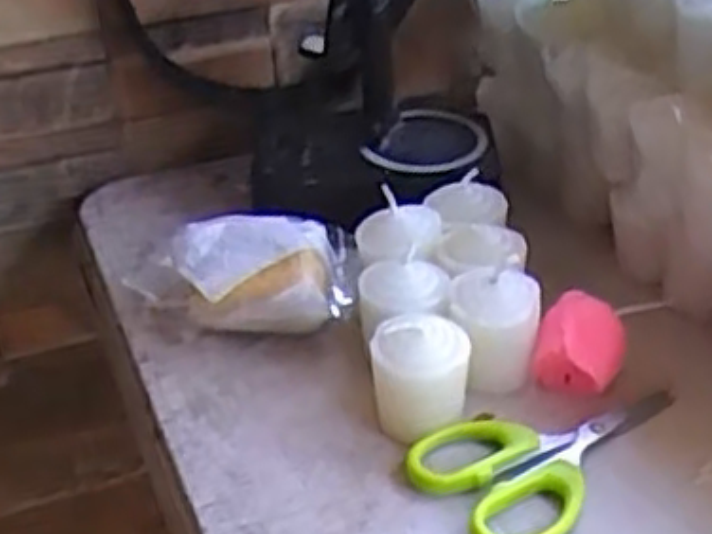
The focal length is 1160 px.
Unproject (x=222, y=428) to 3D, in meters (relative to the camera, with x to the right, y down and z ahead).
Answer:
(-0.054, 0.066, 0.476)

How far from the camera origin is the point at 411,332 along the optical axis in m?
0.440

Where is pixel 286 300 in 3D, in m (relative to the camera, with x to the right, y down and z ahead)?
(-0.029, 0.014, 0.496)

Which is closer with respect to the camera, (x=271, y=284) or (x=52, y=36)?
(x=271, y=284)

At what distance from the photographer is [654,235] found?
20.20 inches

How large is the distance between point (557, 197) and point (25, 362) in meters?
0.338

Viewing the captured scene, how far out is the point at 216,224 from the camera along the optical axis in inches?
21.19

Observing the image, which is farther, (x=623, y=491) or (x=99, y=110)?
(x=99, y=110)

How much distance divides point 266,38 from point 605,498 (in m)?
0.340

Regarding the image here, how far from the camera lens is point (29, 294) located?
2.278 feet

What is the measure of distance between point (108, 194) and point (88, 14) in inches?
3.82

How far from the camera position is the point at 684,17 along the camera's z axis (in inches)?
18.76

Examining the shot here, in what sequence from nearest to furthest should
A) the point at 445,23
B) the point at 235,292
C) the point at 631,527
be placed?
the point at 631,527
the point at 235,292
the point at 445,23

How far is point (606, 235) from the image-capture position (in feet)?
1.902

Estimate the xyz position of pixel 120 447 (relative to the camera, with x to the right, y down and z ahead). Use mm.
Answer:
(-153, 118, 768)

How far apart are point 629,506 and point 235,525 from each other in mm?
147

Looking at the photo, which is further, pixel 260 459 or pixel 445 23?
pixel 445 23

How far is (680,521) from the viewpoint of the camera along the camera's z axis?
0.418 meters

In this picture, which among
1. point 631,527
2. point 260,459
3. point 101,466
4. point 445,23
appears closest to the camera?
point 631,527

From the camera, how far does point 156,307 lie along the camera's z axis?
1.687 ft

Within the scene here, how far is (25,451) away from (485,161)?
367 mm

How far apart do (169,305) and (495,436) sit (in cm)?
15.9

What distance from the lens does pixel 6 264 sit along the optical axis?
0.682 meters
